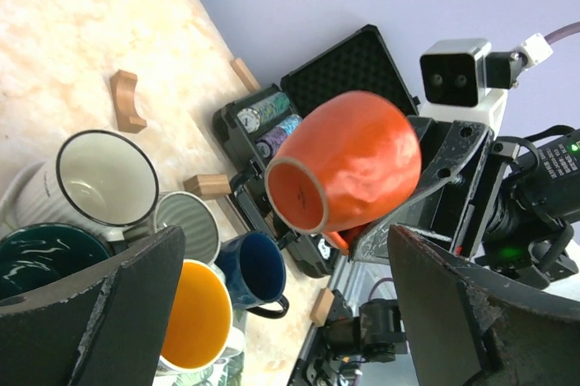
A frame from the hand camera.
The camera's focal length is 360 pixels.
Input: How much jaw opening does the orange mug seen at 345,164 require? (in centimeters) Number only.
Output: 7.3
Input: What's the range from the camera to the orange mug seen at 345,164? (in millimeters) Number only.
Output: 147
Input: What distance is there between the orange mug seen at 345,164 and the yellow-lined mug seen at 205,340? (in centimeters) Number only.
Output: 23.1
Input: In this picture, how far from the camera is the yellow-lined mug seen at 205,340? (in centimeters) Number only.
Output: 30.5
